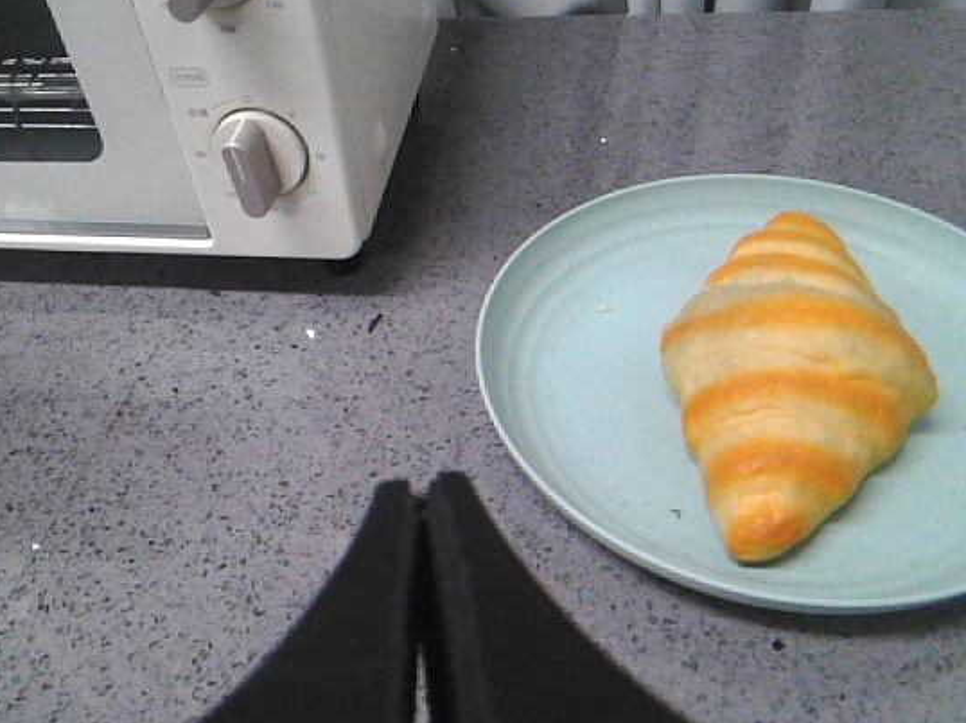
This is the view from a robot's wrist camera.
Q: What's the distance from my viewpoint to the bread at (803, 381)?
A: 26.8 centimeters.
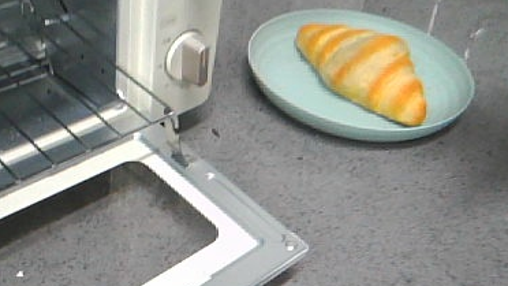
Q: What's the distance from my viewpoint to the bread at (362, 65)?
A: 57.2 centimeters.
